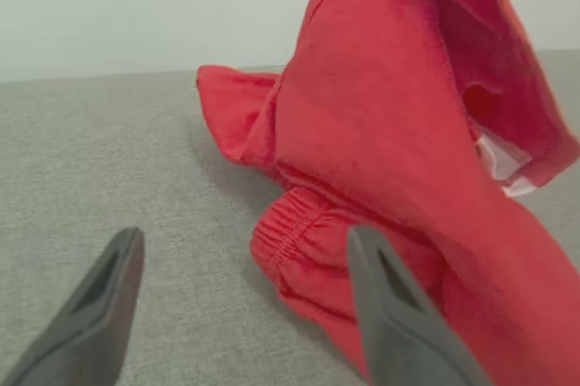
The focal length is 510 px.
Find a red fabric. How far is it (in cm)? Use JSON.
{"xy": [411, 74], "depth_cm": 17.7}
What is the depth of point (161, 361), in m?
0.180
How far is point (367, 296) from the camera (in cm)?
9.3
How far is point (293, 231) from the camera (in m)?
0.190
